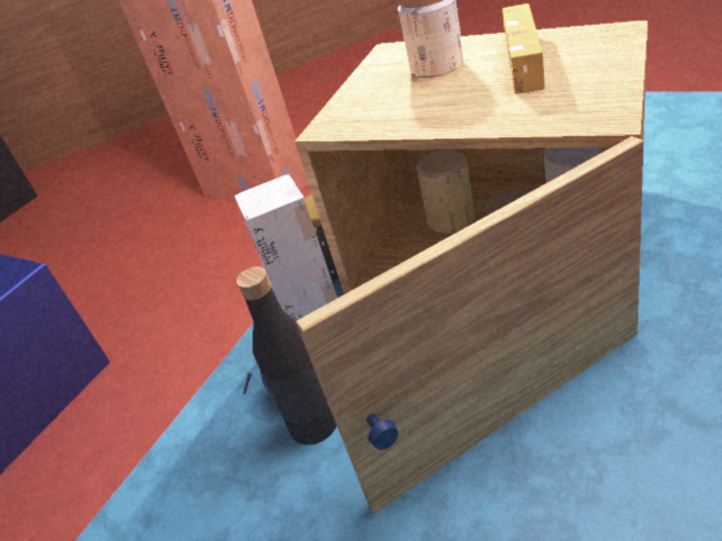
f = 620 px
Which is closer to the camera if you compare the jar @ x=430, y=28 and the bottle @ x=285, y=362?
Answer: the bottle
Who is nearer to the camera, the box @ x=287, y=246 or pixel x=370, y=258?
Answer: the box @ x=287, y=246
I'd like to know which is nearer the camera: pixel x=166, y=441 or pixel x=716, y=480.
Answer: pixel x=716, y=480
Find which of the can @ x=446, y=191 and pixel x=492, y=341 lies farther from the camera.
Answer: the can @ x=446, y=191
